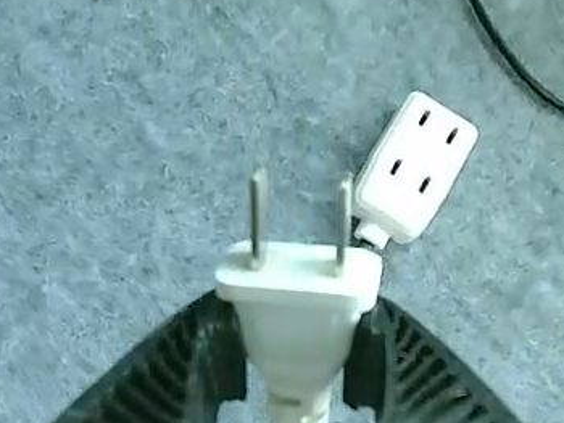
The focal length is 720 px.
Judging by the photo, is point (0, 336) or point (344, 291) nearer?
point (344, 291)

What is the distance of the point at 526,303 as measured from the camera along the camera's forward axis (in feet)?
0.89

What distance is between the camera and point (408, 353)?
0.11 meters

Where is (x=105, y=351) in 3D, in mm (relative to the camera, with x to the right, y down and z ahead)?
(-57, 45, 242)

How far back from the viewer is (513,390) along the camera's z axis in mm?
264

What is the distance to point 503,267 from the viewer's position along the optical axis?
0.27 metres

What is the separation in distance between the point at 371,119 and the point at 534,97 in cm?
7.1

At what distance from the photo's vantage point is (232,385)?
12.0cm

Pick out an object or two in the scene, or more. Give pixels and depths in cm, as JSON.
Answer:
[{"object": "white outlet socket", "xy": [421, 161], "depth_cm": 25.2}]

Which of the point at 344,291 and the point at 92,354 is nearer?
the point at 344,291

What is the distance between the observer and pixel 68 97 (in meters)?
0.25

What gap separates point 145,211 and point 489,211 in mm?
128

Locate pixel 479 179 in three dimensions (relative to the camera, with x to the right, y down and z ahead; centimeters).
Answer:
(7.6, -1.2, 27.6)

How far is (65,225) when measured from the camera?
0.806ft

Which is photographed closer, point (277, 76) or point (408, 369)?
point (408, 369)

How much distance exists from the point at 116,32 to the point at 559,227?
7.17 inches

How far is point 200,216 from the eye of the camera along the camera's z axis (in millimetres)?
254

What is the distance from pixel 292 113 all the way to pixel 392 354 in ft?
0.55
